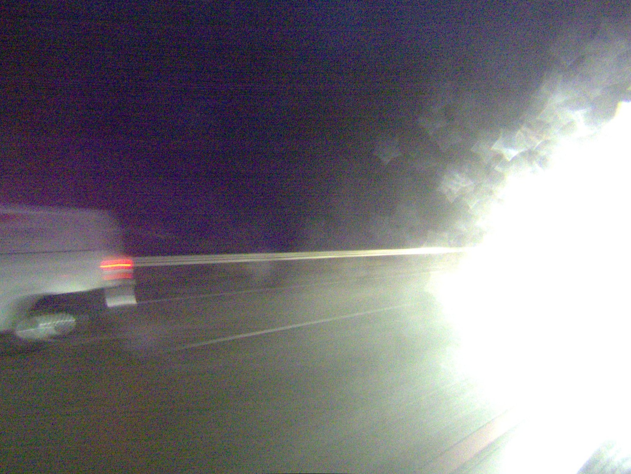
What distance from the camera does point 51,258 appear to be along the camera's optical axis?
16.5 feet

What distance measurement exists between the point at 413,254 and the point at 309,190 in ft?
27.8

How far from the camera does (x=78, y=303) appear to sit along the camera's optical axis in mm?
5295

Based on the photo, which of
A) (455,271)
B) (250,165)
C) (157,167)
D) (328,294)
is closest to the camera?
(328,294)

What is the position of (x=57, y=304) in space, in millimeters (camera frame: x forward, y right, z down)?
(5093, -3383, 852)

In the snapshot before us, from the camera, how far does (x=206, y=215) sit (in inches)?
890

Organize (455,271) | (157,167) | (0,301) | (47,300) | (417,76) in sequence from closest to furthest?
(417,76) < (0,301) < (47,300) < (455,271) < (157,167)

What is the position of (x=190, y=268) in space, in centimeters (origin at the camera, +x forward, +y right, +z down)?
(1624, -520, 126)

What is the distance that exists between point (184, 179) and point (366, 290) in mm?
16846

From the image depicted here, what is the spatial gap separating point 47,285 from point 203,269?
11.2 metres

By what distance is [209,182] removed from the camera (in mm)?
24744

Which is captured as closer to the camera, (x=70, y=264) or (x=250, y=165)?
(x=70, y=264)

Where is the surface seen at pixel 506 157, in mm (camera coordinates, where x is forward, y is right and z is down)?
(55702, 27099, -10774)

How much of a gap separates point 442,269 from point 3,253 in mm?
15177

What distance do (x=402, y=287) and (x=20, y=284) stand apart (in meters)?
8.82

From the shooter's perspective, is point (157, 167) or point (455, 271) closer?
point (455, 271)

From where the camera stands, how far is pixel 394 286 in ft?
36.2

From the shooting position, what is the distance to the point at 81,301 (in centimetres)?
530

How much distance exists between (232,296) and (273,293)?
1.17 meters

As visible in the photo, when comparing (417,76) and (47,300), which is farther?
(47,300)

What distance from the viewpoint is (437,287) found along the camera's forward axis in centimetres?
1129

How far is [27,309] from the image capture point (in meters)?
4.87

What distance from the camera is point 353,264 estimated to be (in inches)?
727
